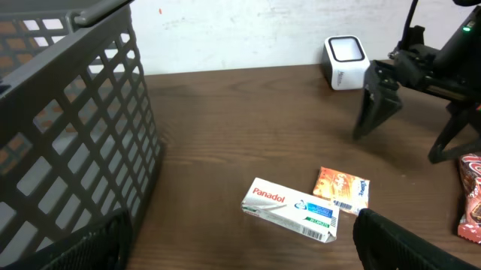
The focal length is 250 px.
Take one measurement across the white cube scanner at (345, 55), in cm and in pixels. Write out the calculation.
True span ~ 13.0 cm
Edge pixels: (345, 36), (345, 89)
Span in pixels = 89 - 36 = 53 px
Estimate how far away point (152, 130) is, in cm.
37.1
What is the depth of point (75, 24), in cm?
18.8
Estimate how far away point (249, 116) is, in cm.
52.1
